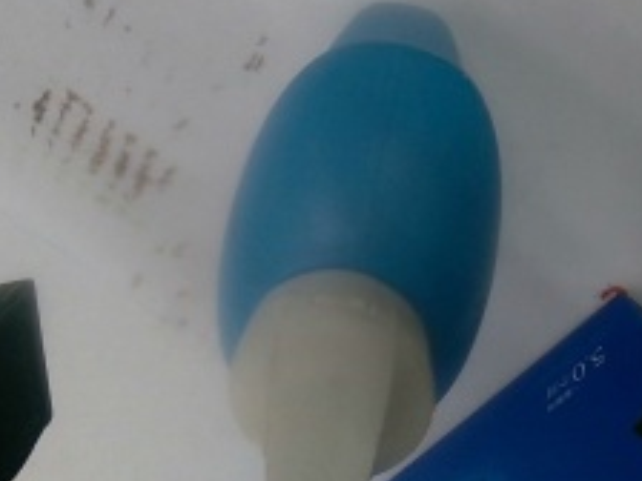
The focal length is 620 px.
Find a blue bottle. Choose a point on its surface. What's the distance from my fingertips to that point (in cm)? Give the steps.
Where the fingertips would meet: at (337, 293), depth ≈ 11.2 cm
Blue bottle: at (359, 250), depth ≈ 10.3 cm
Forward = object depth - fingertip depth = 10.3 - 11.2 = -0.9 cm
Right of the fingertips ≈ 0.3 cm
Down from the fingertips ≈ -0.8 cm
Distance = √(forward² + right² + down²) = √((-0.9)² + 0.3² + (-0.8)²) = 1.2 cm
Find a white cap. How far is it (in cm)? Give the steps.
Position in the image: (333, 399)
Edges: (293, 282), (370, 473)
Size in the image = √((370 - 293)² + (473 - 282)²) = 206 px
Physical size ≈ 3.2 cm
Depth = focal length × physical size / size in the image = 620 × 3.2 / 206 = 9.6 cm
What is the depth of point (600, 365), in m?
0.258
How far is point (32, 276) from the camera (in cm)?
33.2
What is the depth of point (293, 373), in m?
0.094
